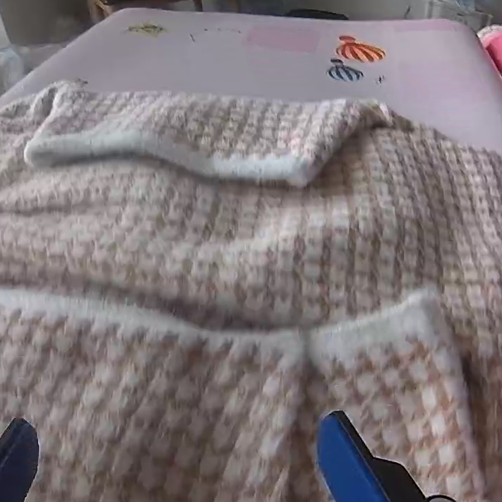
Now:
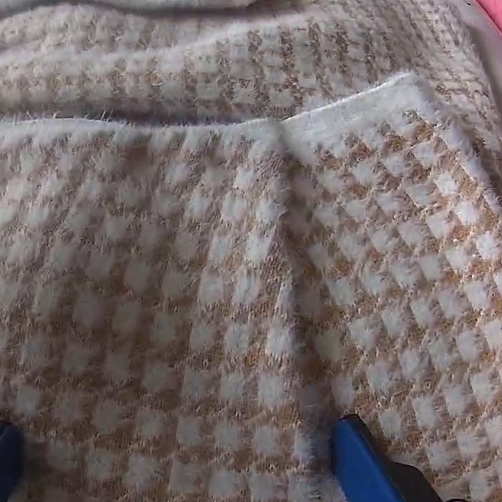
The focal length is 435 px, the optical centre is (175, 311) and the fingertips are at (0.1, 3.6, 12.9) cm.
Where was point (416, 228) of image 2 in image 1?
[397, 433]
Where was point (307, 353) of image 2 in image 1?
out of view
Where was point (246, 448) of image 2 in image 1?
out of view
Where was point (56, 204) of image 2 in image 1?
[132, 394]
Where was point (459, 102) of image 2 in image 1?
[472, 297]
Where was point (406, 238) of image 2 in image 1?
[386, 440]
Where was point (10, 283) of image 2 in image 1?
[96, 452]
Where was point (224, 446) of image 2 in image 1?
out of view
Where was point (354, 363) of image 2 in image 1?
out of view
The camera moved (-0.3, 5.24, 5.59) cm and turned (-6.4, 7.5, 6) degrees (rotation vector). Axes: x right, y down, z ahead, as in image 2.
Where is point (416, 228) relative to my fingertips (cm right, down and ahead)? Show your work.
In image 1: (397, 433)
Lens distortion: too large to triangulate
Depth ≈ 12.9 cm
Right of the camera ≈ 8.2 cm
Down from the camera ≈ -2.8 cm
Offset = (right, down, depth) - fingertips = (8.2, -2.8, 12.9) - (0.1, 3.6, 12.9) = (8.1, -6.4, 0.0) cm
Between the fingers? no
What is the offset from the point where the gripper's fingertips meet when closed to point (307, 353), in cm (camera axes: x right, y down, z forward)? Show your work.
In image 1: out of view, so can't triangulate
Depth ≈ 11.9 cm
Right of the camera ≈ 3.8 cm
Down from the camera ≈ 1.2 cm
Offset = (right, down, depth) - fingertips = (3.8, 1.2, 11.9) - (0.1, 3.6, 12.9) = (3.7, -2.4, -1.0) cm
Between the fingers? no
